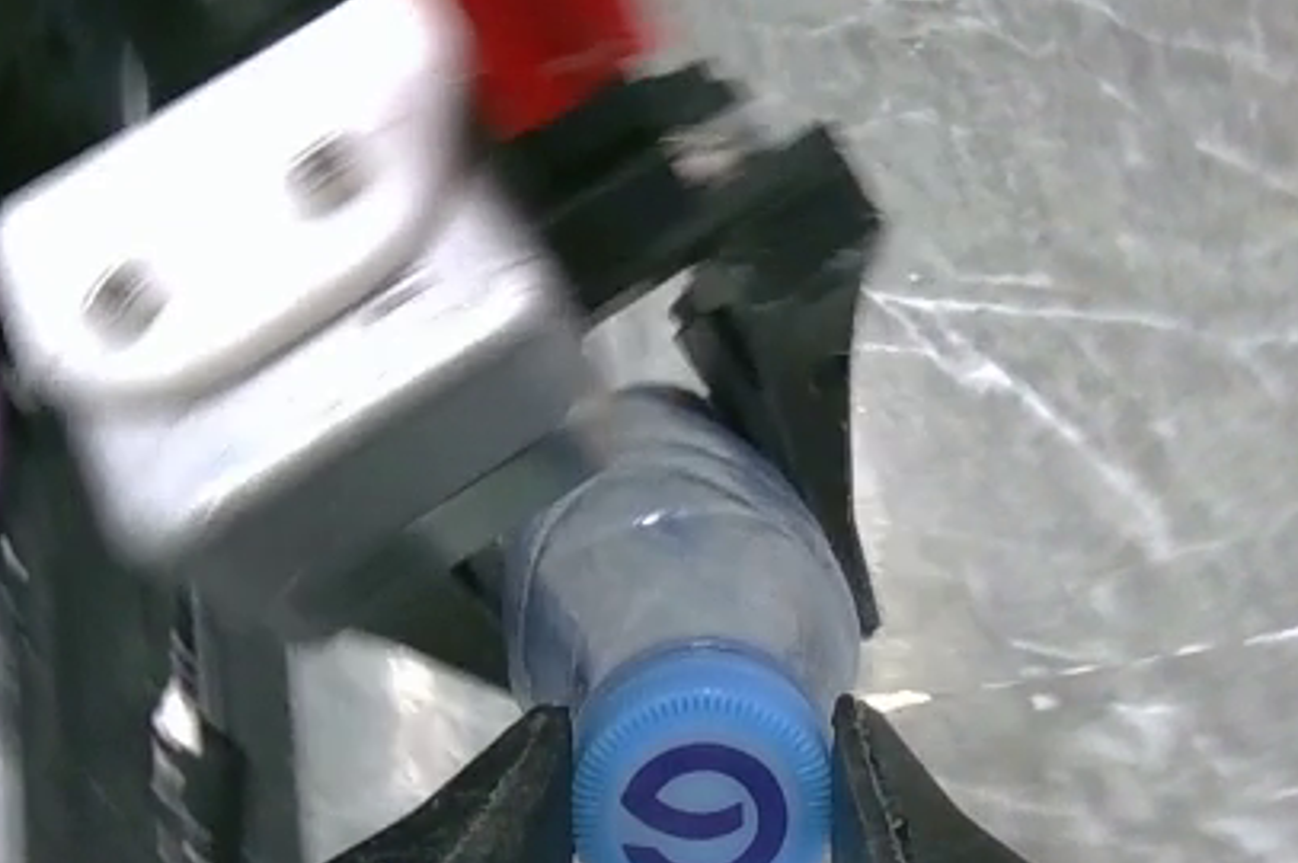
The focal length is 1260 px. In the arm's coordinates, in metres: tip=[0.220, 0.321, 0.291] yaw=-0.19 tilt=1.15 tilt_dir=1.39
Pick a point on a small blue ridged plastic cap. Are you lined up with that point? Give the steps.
Small blue ridged plastic cap: pixel (701, 800)
Going straight down, the gripper lands at: (698, 733)
Offset right in the picture ≈ 0.001 m
Offset up in the picture ≈ -0.008 m
Picture right, in the arm's axes = (cos(yaw), sin(yaw)) = (cos(-0.19), sin(-0.19)) = (0.982, -0.189)
Picture up, in the arm's axes = (-sin(yaw), cos(yaw)) = (0.189, 0.982)
Move = offset right * picture right + offset up * picture up = 0.001 * (0.982, -0.189) + (-0.008) * (0.189, 0.982) = (-0.001, -0.008) m
New position = tip + move = (0.220, 0.321) + (-0.001, -0.008) = (0.219, 0.313) m
Distance to move = sqrt((-0.001)^2 + (-0.008)^2) = 0.008 m
Lined up (within 0.02 m)? 0.008 < 0.02, so yes
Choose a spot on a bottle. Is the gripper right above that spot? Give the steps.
Bottle: pixel (679, 608)
Going straight down, the gripper lands at: (698, 733)
Offset right in the picture ≈ -0.003 m
Offset up in the picture ≈ 0.017 m
Picture right, in the arm's axes = (cos(yaw), sin(yaw)) = (cos(-0.19), sin(-0.19)) = (0.982, -0.189)
Picture up, in the arm's axes = (-sin(yaw), cos(yaw)) = (0.189, 0.982)
Move = offset right * picture right + offset up * picture up = -0.003 * (0.982, -0.189) + 0.017 * (0.189, 0.982) = (0.000, 0.017) m
New position = tip + move = (0.220, 0.321) + (0.000, 0.017) = (0.220, 0.338) m
Distance to move = sqrt(0.000^2 + 0.017^2) = 0.017 m
Lined up (within 0.02 m)? 0.017 < 0.02, so yes
